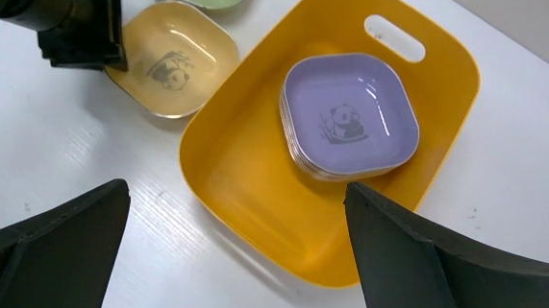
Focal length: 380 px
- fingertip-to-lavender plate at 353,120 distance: 33.2 cm
